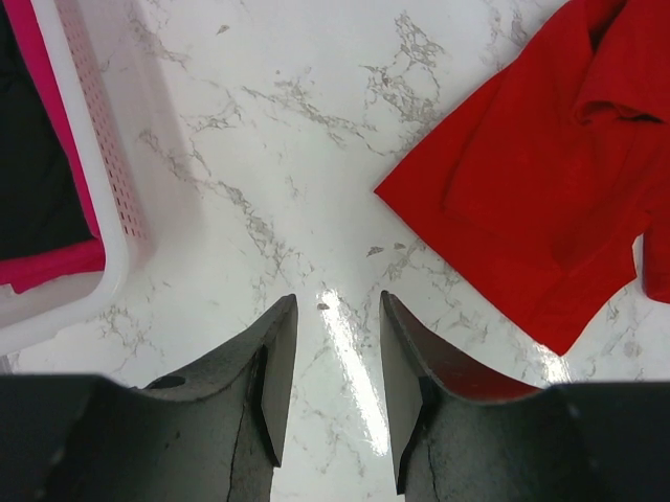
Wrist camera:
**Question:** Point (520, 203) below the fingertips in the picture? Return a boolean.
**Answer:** false

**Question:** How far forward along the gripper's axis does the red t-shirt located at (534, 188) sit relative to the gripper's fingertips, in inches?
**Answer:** 5.3 inches

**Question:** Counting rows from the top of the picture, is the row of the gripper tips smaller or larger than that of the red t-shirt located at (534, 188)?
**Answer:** larger

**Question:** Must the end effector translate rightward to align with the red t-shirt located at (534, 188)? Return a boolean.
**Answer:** true

